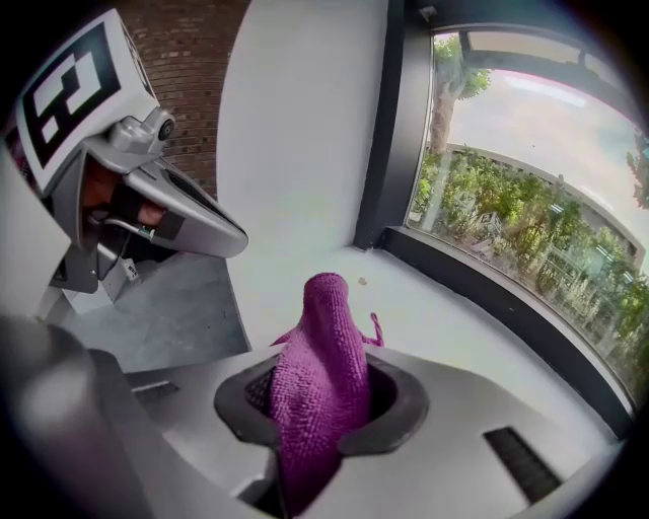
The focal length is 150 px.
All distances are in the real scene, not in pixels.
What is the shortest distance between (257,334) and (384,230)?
29.5 cm

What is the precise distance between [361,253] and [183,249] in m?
0.279

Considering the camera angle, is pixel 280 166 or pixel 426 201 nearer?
pixel 280 166

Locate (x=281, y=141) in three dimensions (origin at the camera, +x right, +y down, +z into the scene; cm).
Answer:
(-5.5, -15.9, 16.3)

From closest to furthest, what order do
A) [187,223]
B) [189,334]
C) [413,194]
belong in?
[187,223] → [413,194] → [189,334]

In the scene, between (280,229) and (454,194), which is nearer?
(280,229)

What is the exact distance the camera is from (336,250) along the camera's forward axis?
303 millimetres

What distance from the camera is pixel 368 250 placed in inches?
12.20

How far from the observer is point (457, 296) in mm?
206

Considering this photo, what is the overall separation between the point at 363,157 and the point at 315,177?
0.107 metres

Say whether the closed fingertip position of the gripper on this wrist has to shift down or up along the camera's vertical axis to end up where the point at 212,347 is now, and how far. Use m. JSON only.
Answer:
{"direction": "down", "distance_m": 0.246}

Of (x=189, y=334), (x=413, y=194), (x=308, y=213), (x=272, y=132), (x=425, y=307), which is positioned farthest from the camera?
(x=189, y=334)

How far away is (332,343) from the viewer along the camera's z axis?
73mm

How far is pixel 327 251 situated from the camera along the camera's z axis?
11.72 inches

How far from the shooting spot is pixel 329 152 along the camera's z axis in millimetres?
206

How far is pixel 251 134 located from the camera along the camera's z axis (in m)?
0.139

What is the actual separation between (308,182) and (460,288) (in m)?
0.301

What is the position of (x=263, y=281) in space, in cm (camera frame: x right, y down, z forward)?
(-8.2, 2.3, 19.9)

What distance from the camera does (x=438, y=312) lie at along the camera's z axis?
0.177m

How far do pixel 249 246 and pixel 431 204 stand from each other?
0.392m

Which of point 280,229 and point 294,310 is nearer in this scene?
point 294,310

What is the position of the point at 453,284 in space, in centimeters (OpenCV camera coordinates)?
(22.2, 3.4, 21.4)

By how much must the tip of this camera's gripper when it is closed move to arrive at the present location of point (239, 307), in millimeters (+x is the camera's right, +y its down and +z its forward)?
(-88, -4, 50)

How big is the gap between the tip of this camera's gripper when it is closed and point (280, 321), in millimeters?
58

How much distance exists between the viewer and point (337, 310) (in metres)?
0.087

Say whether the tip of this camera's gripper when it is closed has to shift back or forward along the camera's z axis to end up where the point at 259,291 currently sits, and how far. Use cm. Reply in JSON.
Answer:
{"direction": "forward", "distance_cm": 7.7}
